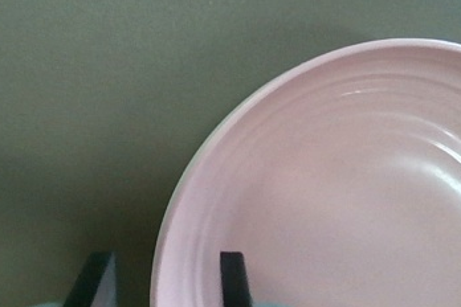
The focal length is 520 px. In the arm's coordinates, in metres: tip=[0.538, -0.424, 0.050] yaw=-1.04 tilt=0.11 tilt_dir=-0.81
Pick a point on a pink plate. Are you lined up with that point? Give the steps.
Pink plate: at (406, 228)
Where the gripper would land: (162, 245)
Error right in the picture ≈ 0.103 m
Error up in the picture ≈ -0.004 m
Picture right, in the arm's axes = (cos(yaw), sin(yaw)) = (cos(-1.04), sin(-1.04)) = (0.506, -0.862)
Picture up, in the arm's axes = (-sin(yaw), cos(yaw)) = (0.862, 0.506)
Move = error right × picture right + error up × picture up = 0.103 × (0.506, -0.862) + (-0.004) × (0.862, 0.506) = (0.049, -0.091) m
New position = tip + move = (0.538, -0.424) + (0.049, -0.091) = (0.587, -0.515) m
Distance to move = √(0.049² + (-0.091)²) = 0.103 m
Lined up (within 0.02 m)? 0.103 ≥ 0.02, so no
